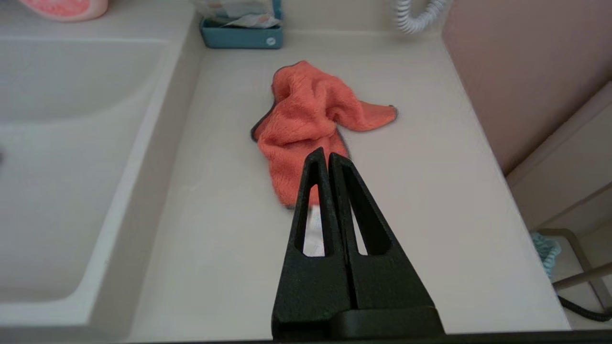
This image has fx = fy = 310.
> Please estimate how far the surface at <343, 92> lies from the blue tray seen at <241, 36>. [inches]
Just about 7 inches.
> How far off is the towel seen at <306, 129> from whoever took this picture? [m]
Maybe 0.30 metres.
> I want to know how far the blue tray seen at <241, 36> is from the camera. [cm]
Roughly 41 centimetres.
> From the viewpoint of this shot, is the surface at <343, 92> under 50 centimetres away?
yep
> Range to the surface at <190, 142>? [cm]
The depth is 35 centimetres.
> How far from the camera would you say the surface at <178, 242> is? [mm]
291 millimetres from the camera.
